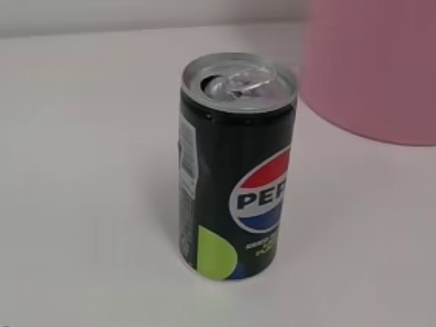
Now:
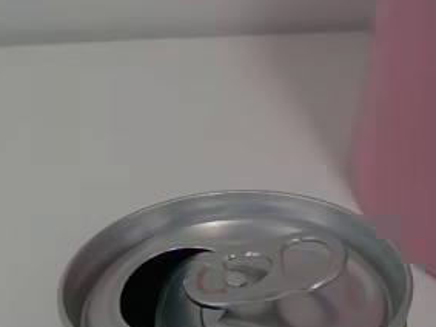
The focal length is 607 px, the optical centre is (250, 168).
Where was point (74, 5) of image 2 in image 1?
[118, 1]
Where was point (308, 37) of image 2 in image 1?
[270, 20]
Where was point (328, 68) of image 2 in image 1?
[285, 37]
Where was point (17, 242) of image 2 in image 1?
[119, 124]
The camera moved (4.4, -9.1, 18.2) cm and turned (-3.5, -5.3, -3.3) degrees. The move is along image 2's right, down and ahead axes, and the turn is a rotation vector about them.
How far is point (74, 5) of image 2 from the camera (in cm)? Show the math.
Match in image 1: (118, 1)
Lens distortion: small
Without the rotation = (118, 1) rotated by (3.5, 5.3, 3.3) degrees = (185, -43)
Disparity in x = 185 - 74 = 111 px
Pixels from centre = 185 - 250 = -65 px
Depth = (focal length · move right - pixels from centre · move ahead) / disparity = (607 · 4.4 - (-65) · 18.2) / 111 = (2670.8 - (-1183)) / 111 = 3853.8 / 111 = 34.7 cm
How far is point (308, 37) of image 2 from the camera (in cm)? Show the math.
Match in image 1: (270, 20)
Lens distortion: small
Without the rotation = (270, 20) rotated by (3.5, 5.3, 3.3) degrees = (337, -18)
Disparity in y = -18 - 37 = -55 px
Pixels from centre = -18 - 168 = -186 px
Depth = (focal length · move down - pixels from centre · move ahead) / disparity = (607 · (-9.1) - (-186) · 18.2) / (-55) = (-5523.7 - (-3385.2)) / (-55) = -2138.5 / (-55) = 38.9 cm
